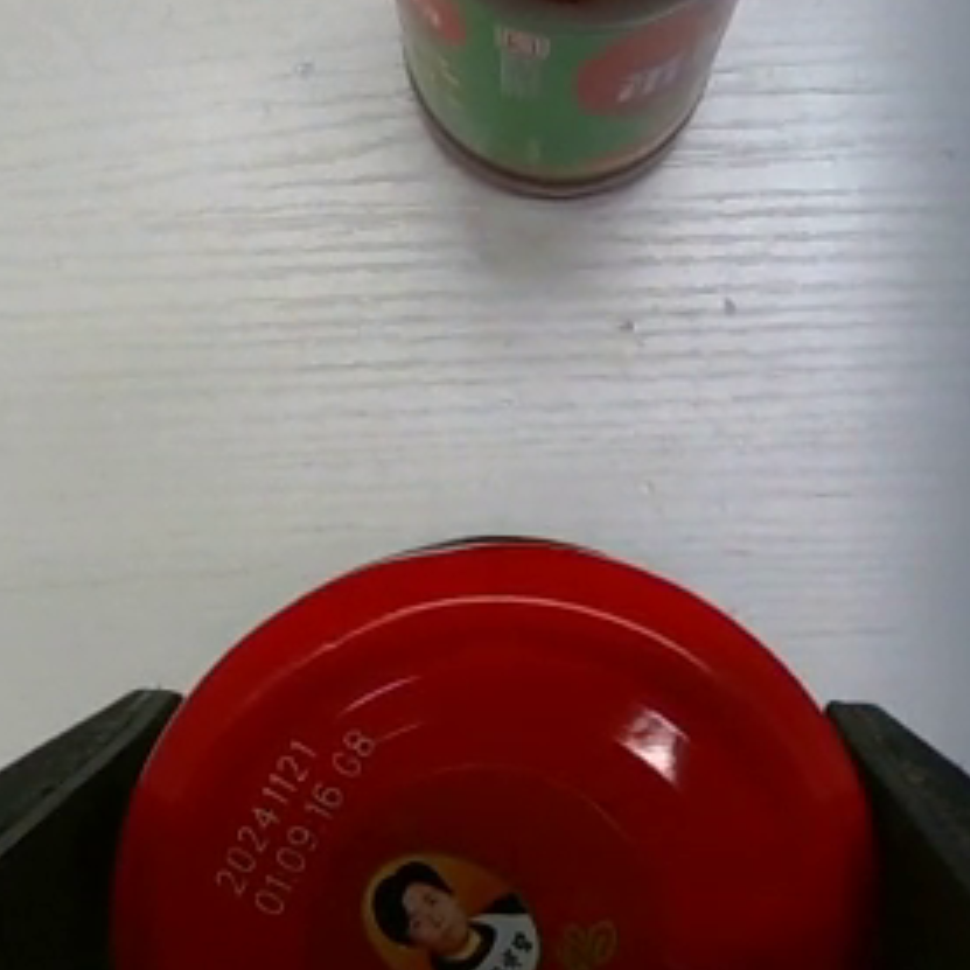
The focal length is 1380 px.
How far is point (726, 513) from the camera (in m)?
0.250
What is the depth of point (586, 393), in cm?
24.8
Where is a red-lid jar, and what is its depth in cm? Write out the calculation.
Pixel: (495, 912)
Endpoints: (117, 926), (873, 926)
Apparent size = 873 − 117 = 756 px
True size ≈ 6.3 cm
Depth = focal length × true size / apparent size = 1380 × 6.3 / 756 = 11.5 cm
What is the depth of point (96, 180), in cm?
24.5
